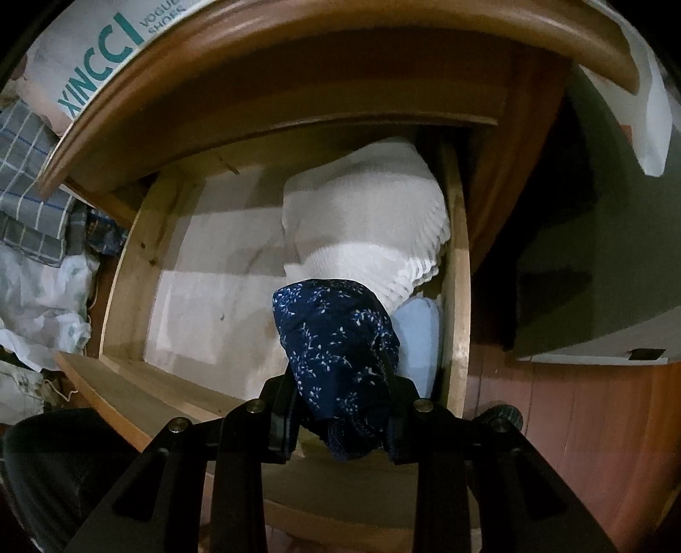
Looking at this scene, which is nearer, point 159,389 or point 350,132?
point 159,389

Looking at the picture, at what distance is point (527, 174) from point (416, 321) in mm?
121

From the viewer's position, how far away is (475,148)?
0.14 metres

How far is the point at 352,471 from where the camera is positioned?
11.7 cm

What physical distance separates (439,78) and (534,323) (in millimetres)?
303

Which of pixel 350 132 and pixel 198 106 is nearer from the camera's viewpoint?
pixel 198 106

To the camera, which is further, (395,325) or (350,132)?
(350,132)

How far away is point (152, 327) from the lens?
279 mm

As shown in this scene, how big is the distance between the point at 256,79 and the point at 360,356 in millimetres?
132

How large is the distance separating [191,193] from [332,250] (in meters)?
0.29

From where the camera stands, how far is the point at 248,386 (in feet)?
0.75

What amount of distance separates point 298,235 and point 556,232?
275mm

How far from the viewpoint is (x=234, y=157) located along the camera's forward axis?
28.7 cm

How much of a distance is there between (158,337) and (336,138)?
31.9cm

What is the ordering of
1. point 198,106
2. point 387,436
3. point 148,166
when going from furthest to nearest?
point 148,166
point 198,106
point 387,436

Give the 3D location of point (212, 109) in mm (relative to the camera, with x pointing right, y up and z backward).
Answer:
(-70, 99, -108)

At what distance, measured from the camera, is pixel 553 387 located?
0.36 m

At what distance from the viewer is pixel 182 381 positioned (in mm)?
233

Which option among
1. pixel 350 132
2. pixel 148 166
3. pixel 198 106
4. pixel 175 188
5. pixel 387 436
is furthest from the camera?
pixel 175 188

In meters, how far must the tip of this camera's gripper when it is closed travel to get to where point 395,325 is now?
0.06

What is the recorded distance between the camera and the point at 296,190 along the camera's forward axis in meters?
0.23

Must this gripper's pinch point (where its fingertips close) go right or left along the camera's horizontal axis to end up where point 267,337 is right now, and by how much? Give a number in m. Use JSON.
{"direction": "left", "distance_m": 0.070}

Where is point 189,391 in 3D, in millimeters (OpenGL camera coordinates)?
(-139, -95, -201)

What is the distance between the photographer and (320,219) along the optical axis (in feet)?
0.63

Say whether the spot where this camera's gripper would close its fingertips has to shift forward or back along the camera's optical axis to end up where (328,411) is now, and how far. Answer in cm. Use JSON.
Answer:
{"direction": "back", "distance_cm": 5.0}

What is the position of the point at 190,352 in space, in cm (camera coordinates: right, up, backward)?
(-16.7, -7.1, -25.5)

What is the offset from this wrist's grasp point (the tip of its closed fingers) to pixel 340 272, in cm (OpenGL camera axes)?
(0.0, 4.8, -5.1)
